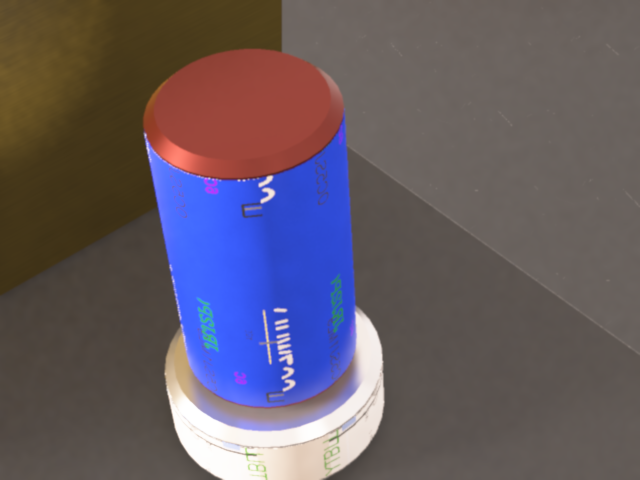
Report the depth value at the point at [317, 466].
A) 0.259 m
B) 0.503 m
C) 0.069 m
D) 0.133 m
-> B) 0.503 m
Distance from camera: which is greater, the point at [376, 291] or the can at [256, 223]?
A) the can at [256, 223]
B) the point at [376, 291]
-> B) the point at [376, 291]
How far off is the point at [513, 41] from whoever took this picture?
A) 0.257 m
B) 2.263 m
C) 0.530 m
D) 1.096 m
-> B) 2.263 m
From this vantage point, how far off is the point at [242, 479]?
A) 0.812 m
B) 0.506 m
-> B) 0.506 m
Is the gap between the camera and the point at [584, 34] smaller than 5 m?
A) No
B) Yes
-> B) Yes
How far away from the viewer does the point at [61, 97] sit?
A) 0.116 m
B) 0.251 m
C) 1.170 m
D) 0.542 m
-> D) 0.542 m
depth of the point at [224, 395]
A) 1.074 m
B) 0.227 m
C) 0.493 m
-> C) 0.493 m
